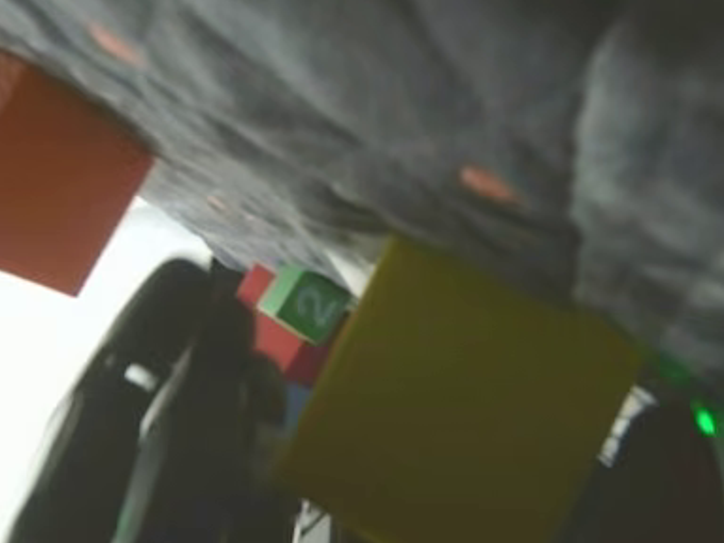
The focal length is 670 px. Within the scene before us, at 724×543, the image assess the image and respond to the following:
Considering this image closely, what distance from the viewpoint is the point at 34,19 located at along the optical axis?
0.334 ft

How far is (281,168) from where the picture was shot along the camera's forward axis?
11.1 centimetres

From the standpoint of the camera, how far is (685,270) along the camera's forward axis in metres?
0.061

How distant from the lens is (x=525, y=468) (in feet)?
0.330

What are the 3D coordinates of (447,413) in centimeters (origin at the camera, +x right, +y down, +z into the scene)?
(1.4, 2.3, 10.6)

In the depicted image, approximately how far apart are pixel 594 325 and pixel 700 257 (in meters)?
0.049

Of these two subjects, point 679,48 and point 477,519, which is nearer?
point 679,48

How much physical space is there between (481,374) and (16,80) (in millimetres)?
125

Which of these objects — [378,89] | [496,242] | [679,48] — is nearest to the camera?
[679,48]

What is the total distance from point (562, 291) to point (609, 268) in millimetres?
20

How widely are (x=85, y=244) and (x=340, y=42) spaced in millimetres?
148

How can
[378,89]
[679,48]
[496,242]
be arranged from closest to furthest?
1. [679,48]
2. [378,89]
3. [496,242]

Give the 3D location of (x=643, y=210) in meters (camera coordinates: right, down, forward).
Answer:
(0.023, -0.005, 0.054)

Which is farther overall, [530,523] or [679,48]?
[530,523]

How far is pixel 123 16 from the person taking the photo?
0.081 metres

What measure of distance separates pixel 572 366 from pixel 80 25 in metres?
0.088

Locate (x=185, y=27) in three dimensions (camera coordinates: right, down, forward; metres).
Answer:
(-0.019, -0.027, 0.075)

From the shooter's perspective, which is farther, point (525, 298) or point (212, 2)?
point (525, 298)

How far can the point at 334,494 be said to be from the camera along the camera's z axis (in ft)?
0.351

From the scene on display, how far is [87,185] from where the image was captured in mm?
179

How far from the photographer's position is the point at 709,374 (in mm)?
87

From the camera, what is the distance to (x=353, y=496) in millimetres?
106

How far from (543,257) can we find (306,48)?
1.56 inches
